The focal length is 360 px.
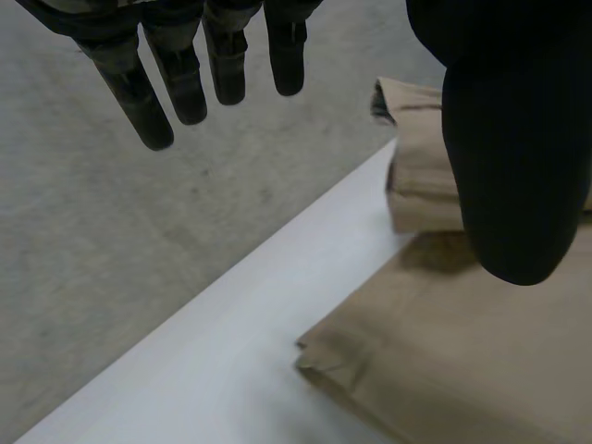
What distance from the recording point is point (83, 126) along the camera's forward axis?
1.837 ft

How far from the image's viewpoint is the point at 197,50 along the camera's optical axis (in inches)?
25.53

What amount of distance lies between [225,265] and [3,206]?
1.111 feet

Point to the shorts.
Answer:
(444, 362)

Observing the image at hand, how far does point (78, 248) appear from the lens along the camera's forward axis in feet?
1.81

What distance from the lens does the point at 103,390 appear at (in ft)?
1.62

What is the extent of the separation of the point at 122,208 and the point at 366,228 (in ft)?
1.29

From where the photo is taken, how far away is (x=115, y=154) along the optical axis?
581mm

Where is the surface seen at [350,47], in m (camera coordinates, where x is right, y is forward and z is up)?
(0.120, 0.818, 0.402)

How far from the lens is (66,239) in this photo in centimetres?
54.5

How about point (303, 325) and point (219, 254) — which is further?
point (219, 254)

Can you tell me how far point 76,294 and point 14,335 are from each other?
91 mm

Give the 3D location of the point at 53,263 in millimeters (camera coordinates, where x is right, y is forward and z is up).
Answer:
(-363, 536, -57)

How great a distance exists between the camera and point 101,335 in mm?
563

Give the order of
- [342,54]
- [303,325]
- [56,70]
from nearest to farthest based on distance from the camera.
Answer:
[303,325], [56,70], [342,54]

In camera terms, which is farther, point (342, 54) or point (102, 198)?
point (342, 54)

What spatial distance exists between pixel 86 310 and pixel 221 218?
25.9 centimetres

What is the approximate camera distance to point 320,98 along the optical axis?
77.7cm
